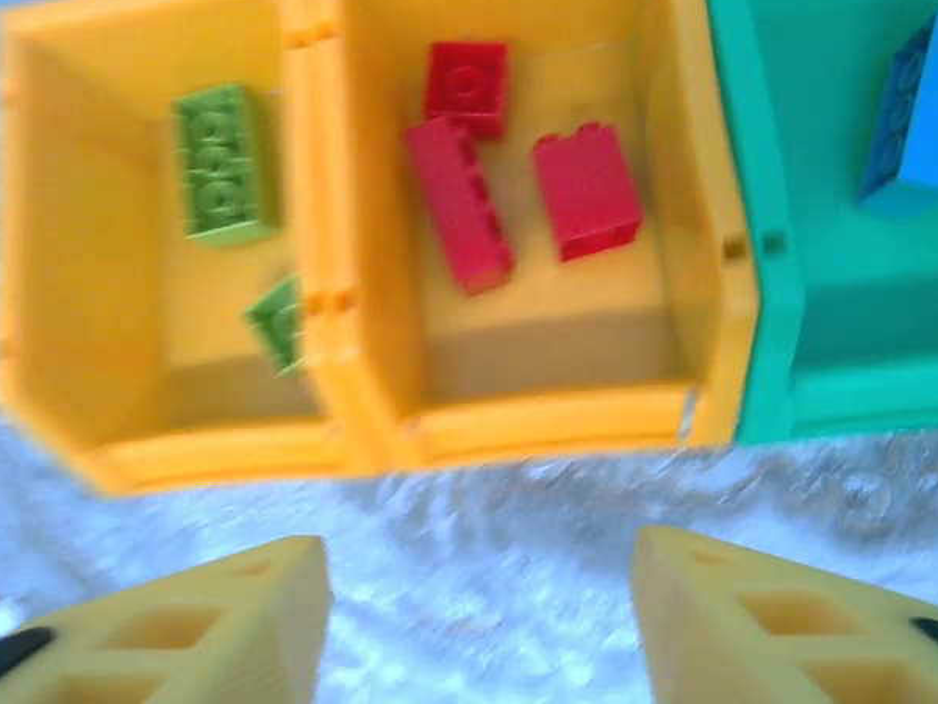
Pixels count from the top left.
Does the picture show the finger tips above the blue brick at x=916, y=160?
no
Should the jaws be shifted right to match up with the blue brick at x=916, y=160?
yes
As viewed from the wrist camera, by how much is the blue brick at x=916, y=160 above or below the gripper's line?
0.037 m up
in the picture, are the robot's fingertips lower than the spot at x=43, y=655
no
